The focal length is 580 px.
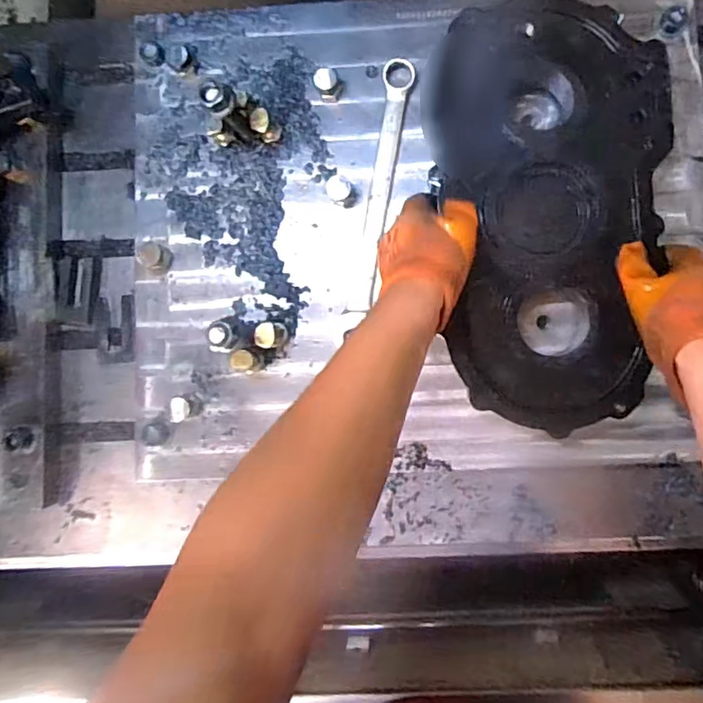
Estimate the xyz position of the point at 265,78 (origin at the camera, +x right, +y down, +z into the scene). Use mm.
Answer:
(-89, -296, 607)

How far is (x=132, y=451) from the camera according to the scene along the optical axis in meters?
0.67

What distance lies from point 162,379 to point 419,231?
330 mm

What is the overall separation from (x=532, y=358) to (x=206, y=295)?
0.34 metres

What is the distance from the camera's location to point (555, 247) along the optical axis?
1.782 feet

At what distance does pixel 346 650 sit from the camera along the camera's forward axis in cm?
83.3

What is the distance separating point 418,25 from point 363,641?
0.78 metres

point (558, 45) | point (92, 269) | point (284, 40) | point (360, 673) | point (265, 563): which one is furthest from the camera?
point (360, 673)

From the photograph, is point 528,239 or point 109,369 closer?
point 528,239

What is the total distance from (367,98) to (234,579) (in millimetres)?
471

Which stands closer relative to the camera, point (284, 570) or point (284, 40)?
point (284, 570)

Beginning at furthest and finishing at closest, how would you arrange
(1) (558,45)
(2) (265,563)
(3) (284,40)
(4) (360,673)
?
(4) (360,673)
(3) (284,40)
(1) (558,45)
(2) (265,563)

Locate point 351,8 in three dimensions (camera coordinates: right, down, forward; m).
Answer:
(0.002, -0.385, 0.614)

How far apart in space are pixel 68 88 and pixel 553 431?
637 millimetres

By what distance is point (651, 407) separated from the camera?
57.4 centimetres

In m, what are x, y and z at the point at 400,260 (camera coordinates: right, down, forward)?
(0.041, -0.077, 0.464)

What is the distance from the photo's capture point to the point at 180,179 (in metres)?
0.63

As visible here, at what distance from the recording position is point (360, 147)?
598 mm

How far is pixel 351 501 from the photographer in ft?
1.25

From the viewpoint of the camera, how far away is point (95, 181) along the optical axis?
67.0 centimetres

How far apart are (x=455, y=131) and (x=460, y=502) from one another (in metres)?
0.38

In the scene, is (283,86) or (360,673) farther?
(360,673)

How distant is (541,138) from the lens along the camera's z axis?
52.7cm
